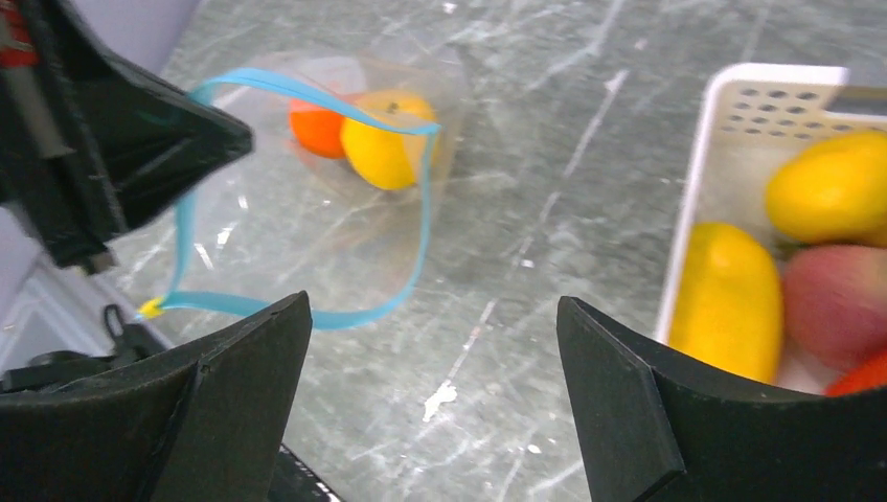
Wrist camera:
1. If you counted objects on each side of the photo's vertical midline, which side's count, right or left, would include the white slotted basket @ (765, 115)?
right
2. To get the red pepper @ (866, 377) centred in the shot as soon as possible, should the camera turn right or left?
right
